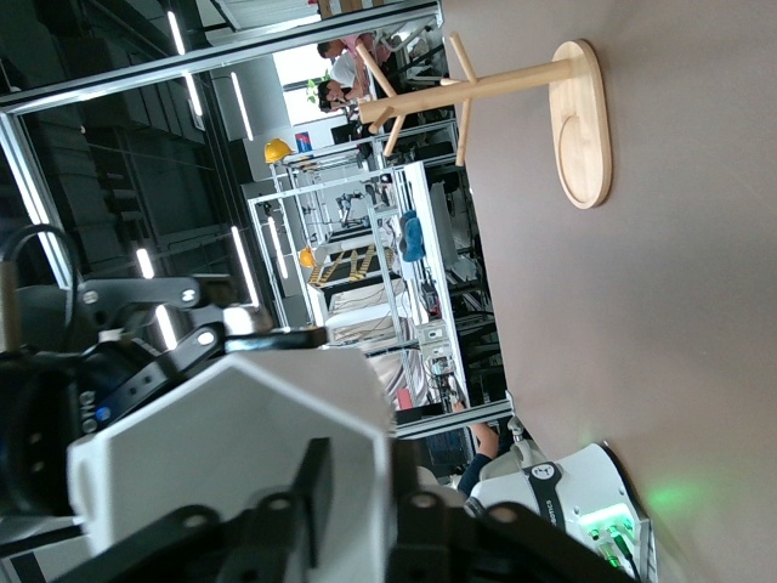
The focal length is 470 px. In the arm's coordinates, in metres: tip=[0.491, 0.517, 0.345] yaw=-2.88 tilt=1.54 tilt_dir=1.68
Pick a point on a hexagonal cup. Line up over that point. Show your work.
Hexagonal cup: at (231, 451)
Where the gripper would land: (360, 464)
Error right in the image ≈ -0.014 m
Error up in the image ≈ -0.005 m (as if seen from straight overhead; perspective puts the point's pixel above the landing spot)
Image right, in the arm's axes = (cos(yaw), sin(yaw)) = (cos(-2.88), sin(-2.88)) = (-0.966, -0.259)
Image up, in the arm's axes = (-sin(yaw), cos(yaw)) = (0.259, -0.966)
Move = error right × image right + error up × image up = -0.014 × (-0.966, -0.259) + (-0.005) × (0.259, -0.966) = (0.012, 0.008) m
Goal = tip + move = (0.491, 0.517) + (0.012, 0.008) = (0.503, 0.525) m
Length of the move = √(0.012² + 0.008²) = 0.014 m
Lined up before the move (within 0.02 m)? 0.014 < 0.02, so yes
